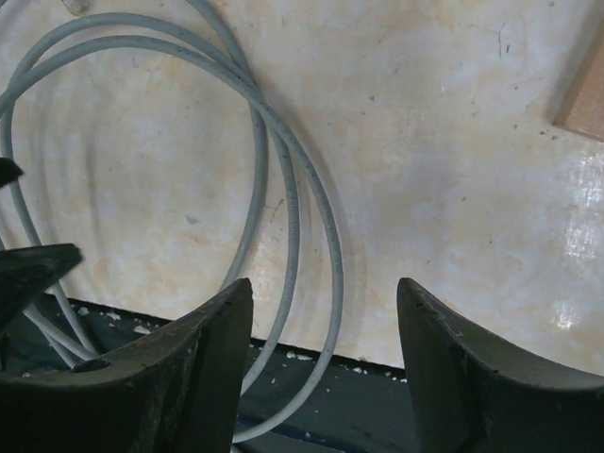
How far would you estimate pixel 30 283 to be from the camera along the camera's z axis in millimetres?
184

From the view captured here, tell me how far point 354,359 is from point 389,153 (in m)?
0.13

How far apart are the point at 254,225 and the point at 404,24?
0.14 metres

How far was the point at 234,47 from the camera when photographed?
9.38 inches

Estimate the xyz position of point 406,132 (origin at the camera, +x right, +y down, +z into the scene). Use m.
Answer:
(0.055, -0.050, 0.212)

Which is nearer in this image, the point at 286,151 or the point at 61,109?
the point at 286,151

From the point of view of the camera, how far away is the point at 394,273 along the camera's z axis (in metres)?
0.23

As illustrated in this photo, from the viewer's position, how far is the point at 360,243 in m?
0.24

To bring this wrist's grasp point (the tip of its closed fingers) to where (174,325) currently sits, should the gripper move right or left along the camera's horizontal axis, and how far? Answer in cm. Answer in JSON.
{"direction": "left", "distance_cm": 3.9}

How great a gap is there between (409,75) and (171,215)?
0.18m

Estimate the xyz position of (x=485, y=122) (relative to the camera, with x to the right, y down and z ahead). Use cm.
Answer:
(9.1, -5.2, 19.5)

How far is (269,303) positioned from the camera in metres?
0.27

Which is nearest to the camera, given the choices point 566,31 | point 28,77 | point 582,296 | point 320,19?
point 566,31

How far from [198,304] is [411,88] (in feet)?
0.66

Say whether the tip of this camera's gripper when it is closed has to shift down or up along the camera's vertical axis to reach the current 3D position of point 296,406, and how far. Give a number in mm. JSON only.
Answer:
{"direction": "down", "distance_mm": 92}

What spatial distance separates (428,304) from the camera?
110 mm

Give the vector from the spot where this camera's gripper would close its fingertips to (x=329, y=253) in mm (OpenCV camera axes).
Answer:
(8, -6, 91)

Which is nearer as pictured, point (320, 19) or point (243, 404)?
point (320, 19)

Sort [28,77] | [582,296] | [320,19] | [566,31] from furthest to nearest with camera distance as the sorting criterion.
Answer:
[28,77] > [320,19] > [582,296] > [566,31]

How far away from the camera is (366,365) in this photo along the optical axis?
0.25 meters

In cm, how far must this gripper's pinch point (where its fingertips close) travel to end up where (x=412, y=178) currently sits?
9.7

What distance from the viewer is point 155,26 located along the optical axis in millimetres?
257

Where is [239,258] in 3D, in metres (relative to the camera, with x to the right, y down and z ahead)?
(-0.040, 0.020, 0.268)

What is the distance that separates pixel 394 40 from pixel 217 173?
0.13 meters

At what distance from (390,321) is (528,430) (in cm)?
19.3

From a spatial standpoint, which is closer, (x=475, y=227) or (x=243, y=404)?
(x=475, y=227)

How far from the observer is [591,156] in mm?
179
